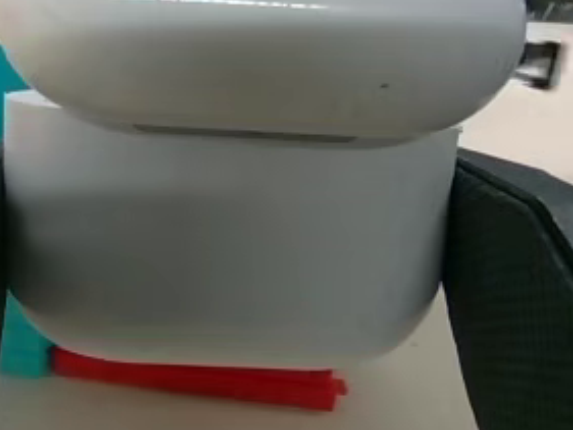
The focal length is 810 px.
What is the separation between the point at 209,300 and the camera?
8.8 cm

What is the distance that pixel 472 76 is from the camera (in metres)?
0.078

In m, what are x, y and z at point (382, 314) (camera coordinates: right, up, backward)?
(0.010, -0.011, -0.092)

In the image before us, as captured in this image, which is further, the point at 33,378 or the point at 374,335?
the point at 33,378

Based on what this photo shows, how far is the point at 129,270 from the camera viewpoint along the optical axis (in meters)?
0.086

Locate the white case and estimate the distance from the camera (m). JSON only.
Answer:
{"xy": [231, 149], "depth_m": 0.082}

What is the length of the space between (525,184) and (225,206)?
3.0 centimetres

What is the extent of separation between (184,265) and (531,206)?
1.38 inches

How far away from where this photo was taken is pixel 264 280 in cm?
8.7

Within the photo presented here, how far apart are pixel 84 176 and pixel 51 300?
1.5 centimetres

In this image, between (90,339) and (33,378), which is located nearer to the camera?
(90,339)

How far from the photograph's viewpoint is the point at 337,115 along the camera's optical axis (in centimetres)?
7.8

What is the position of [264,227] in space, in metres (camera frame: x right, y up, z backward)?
(-0.003, -0.001, -0.085)

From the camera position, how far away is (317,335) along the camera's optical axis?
0.091 m

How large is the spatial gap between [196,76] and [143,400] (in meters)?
0.163

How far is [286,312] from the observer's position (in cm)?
8.9

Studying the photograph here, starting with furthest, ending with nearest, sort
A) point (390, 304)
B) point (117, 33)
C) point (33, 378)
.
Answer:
point (33, 378), point (390, 304), point (117, 33)

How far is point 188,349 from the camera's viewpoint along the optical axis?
91mm
